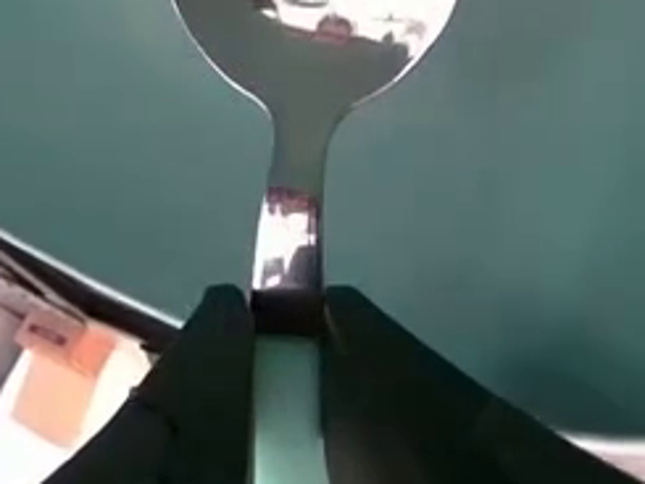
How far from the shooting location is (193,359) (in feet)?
0.274

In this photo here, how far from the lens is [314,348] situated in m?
0.100

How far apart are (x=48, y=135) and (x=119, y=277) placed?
2.8 centimetres

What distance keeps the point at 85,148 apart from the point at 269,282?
0.200ft

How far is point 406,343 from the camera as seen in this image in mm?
90

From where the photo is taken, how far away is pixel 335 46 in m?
0.103

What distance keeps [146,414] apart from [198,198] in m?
0.079

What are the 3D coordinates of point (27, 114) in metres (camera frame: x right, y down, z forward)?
(-0.052, -0.022, 0.143)

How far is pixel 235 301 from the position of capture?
0.103m

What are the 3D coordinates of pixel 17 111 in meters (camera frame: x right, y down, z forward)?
(-0.053, -0.023, 0.142)

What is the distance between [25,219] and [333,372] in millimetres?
79

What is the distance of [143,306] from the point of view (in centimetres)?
14.6

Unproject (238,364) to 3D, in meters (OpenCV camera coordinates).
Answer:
(-0.008, 0.012, 0.082)

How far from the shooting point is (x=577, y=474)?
66 millimetres

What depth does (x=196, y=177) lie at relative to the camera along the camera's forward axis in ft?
0.483

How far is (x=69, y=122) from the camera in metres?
0.145
